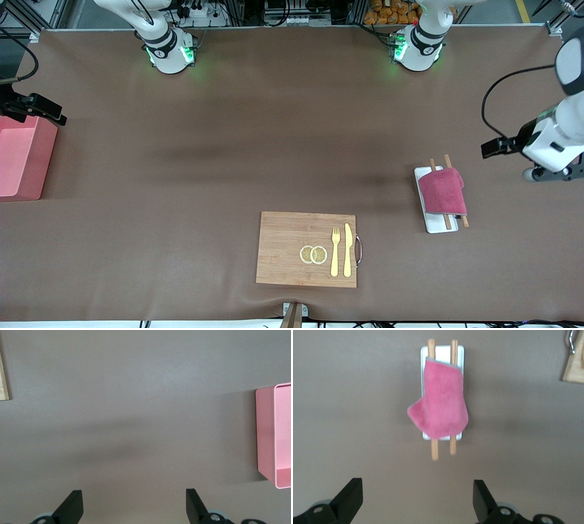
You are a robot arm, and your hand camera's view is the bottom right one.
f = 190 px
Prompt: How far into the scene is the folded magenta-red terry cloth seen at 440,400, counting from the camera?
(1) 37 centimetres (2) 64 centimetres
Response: 1

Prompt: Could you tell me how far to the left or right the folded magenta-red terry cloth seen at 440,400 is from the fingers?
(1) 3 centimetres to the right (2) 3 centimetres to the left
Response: 1

